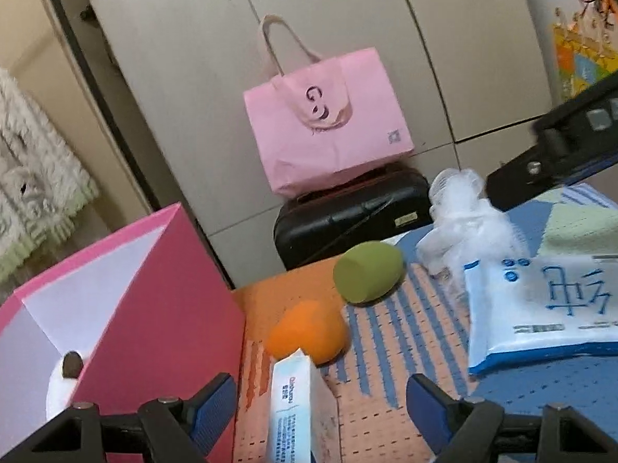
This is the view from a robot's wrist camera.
The camera's distance to the pink box at (x=144, y=298) comes out to 17.2 cm.
Measured from the camera, the green sponge at (x=372, y=268) is 26.0 cm away.
Between the orange sponge at (x=312, y=326) and the patterned cloth at (x=606, y=387), the one that lies farther from the camera is the orange sponge.
